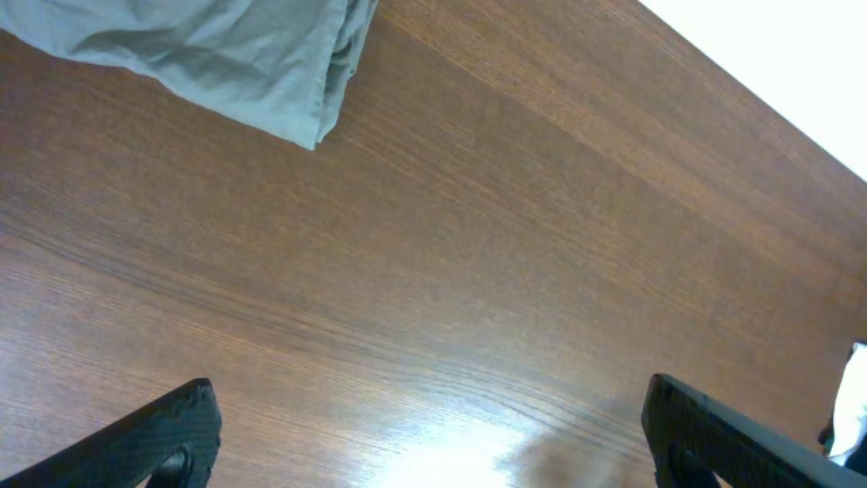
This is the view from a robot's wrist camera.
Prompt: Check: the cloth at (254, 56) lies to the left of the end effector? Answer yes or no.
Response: yes

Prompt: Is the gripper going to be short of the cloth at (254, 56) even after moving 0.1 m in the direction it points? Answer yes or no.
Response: yes

